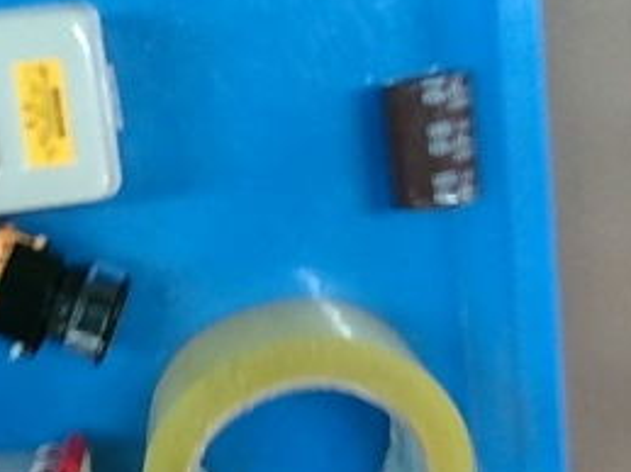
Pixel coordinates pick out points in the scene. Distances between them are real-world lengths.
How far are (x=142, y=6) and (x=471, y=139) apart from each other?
118 mm

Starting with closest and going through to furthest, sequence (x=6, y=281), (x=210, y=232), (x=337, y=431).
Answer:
1. (x=6, y=281)
2. (x=210, y=232)
3. (x=337, y=431)

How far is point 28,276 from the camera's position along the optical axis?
308mm

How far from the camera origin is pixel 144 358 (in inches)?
13.75

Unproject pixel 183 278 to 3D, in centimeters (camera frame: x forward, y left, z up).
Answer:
(34.5, 4.9, -1.6)

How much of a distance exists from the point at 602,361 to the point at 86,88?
8.76 inches

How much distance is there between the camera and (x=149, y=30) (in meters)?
0.33

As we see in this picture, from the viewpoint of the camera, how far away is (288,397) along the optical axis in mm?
362

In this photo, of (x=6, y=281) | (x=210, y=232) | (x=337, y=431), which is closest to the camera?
(x=6, y=281)

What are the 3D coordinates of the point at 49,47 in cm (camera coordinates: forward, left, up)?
(27.2, 7.6, 5.4)

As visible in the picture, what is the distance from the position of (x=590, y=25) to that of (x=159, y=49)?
0.485 ft

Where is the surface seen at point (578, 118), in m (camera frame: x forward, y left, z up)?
(0.356, -0.091, 0.040)

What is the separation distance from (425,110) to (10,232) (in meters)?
0.14

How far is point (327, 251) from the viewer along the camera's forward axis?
0.35 metres

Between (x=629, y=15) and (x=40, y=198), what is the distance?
210 mm

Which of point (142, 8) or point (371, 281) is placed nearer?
point (142, 8)

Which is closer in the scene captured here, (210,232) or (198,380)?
(198,380)

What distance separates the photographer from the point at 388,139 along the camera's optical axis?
13.05 inches

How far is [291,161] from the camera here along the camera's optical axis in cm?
34.2

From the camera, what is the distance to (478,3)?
1.060 ft

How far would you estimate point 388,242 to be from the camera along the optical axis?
35.4cm

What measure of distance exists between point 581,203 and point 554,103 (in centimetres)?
3.8

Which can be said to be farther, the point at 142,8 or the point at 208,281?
the point at 208,281
